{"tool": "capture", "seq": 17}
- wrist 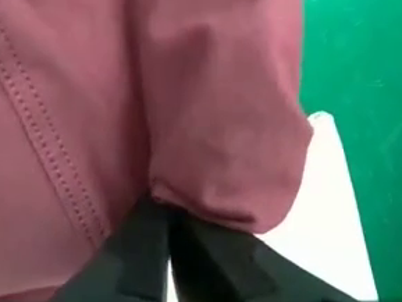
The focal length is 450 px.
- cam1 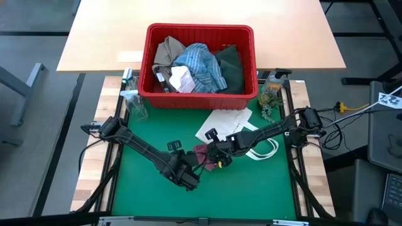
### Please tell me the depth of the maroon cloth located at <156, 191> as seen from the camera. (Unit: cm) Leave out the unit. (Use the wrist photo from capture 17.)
9.7

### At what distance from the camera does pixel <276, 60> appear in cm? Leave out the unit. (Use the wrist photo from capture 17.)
10.2

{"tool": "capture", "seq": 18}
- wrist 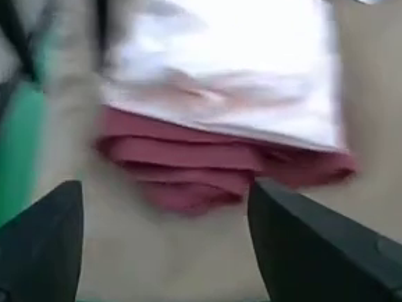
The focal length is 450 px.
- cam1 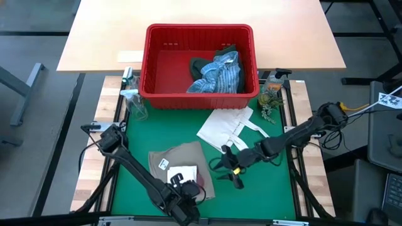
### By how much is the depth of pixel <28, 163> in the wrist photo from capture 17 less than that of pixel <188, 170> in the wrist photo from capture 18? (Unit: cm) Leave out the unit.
13.3

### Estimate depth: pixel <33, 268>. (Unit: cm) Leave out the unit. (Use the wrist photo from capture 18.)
6.4

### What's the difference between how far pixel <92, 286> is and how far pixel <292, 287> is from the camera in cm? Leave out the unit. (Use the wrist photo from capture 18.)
14.0

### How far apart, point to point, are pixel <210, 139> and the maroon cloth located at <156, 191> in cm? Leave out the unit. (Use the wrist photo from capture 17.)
1.6

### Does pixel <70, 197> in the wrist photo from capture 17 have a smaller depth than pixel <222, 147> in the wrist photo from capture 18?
Yes.

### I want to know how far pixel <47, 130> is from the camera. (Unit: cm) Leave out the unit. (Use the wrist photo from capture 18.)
30.5

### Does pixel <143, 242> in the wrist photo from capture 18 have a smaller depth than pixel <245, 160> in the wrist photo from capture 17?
No.

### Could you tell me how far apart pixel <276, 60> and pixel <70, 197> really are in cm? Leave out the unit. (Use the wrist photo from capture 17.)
5.8

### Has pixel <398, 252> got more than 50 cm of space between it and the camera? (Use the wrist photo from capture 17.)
No.

